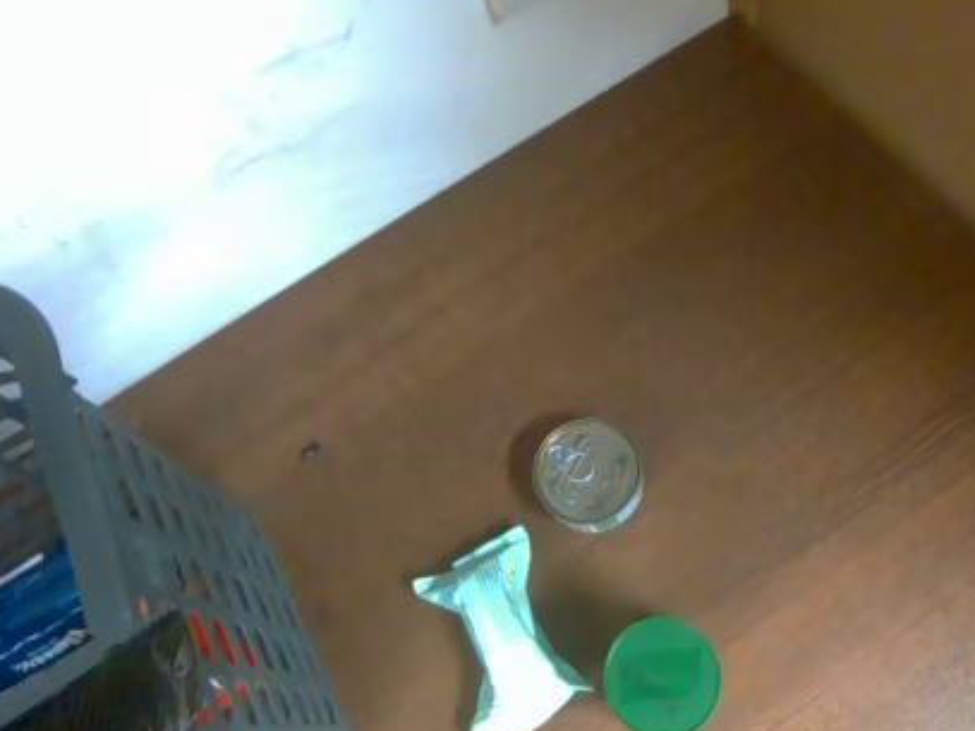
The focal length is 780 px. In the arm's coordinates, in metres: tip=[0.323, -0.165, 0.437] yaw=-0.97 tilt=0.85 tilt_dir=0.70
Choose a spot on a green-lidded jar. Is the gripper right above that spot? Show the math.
Green-lidded jar: pixel (664, 665)
Where the gripper would land: (676, 695)
Offset right in the image ~ -0.006 m
Offset up in the image ~ 0.016 m
Image right, in the arm's axes = (cos(yaw), sin(yaw)) = (cos(-0.97), sin(-0.97)) = (0.565, -0.825)
Image up, in the arm's axes = (-sin(yaw), cos(yaw)) = (0.825, 0.565)
Move = offset right * image right + offset up * image up = -0.006 * (0.565, -0.825) + 0.016 * (0.825, 0.565) = (0.010, 0.014) m
Goal = tip + move = (0.323, -0.165) + (0.010, 0.014) = (0.333, -0.151) m
Length of the move = sqrt(0.010**2 + 0.014**2) = 0.017 m
Lined up (within 0.02 m)? 0.017 < 0.02, so yes
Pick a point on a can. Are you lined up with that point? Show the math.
Can: pixel (590, 480)
Where the gripper would land: (676, 695)
Offset right in the image ~ -0.056 m
Offset up in the image ~ 0.137 m
Image right, in the arm's axes = (cos(yaw), sin(yaw)) = (cos(-0.97), sin(-0.97)) = (0.565, -0.825)
Image up, in the arm's axes = (-sin(yaw), cos(yaw)) = (0.825, 0.565)
Move = offset right * image right + offset up * image up = -0.056 * (0.565, -0.825) + 0.137 * (0.825, 0.565) = (0.081, 0.124) m
Goal = tip + move = (0.323, -0.165) + (0.081, 0.124) = (0.404, -0.041) m
Length of the move = sqrt(0.081**2 + 0.124**2) = 0.148 m
Lined up (within 0.02 m)? 0.148 >= 0.02, so no
